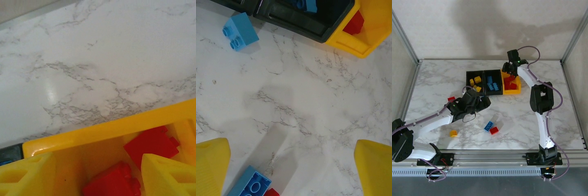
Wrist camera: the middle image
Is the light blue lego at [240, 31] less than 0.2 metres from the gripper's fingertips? Yes.
